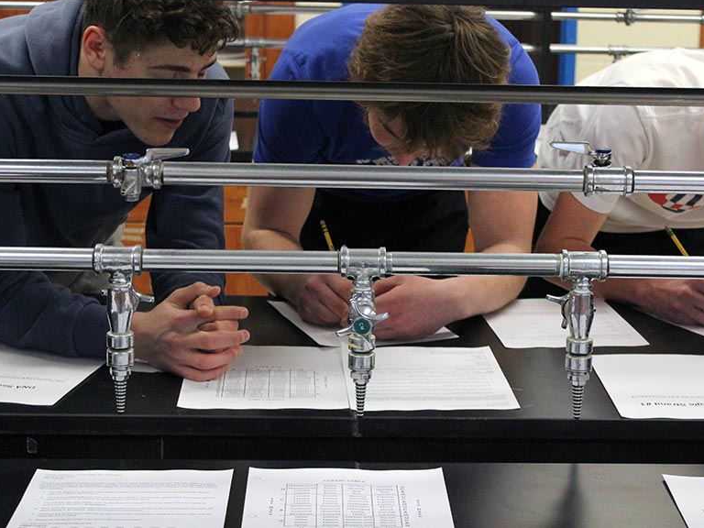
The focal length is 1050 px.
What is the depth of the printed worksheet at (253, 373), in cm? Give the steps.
Edge pixels: (184, 380), (347, 379)
Real size ~ 22.2 cm
Size in pixels = sqrt((347 - 184)**2 + (380 - 379)**2) = 163 px
Depth = focal length * real size / size in pixels = 1050 * 22.2 / 163 = 143.0 cm
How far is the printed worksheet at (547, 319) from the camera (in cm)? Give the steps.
Edge pixels: (488, 323), (629, 323)
Real size ~ 22.8 cm
Size in pixels = 629 - 488 = 141 px
Depth = focal length * real size / size in pixels = 1050 * 22.8 / 141 = 169.8 cm
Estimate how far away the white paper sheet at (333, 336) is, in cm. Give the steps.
Edge pixels: (271, 306), (457, 338)
Real size ~ 29.4 cm
Size in pixels = sqrt((457 - 271)**2 + (338 - 306)**2) = 189 px
Depth = focal length * real size / size in pixels = 1050 * 29.4 / 189 = 163.3 cm
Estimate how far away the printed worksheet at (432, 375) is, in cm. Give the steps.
Edge pixels: (365, 394), (515, 394)
Real size ~ 20.7 cm
Size in pixels = 515 - 365 = 150 px
Depth = focal length * real size / size in pixels = 1050 * 20.7 / 150 = 144.9 cm
